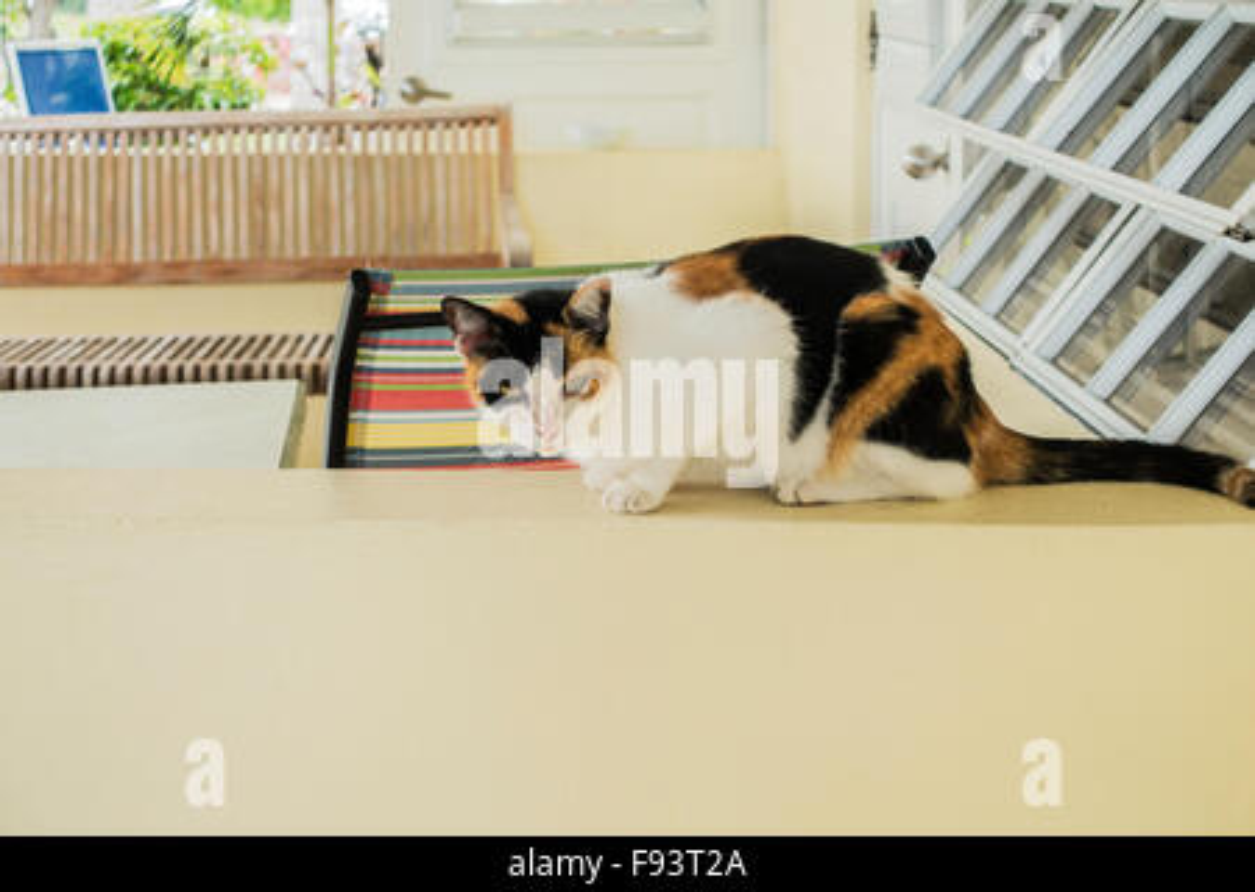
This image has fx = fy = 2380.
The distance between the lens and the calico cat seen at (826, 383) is 5.6ft.
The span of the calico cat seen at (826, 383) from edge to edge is 0.6ft.
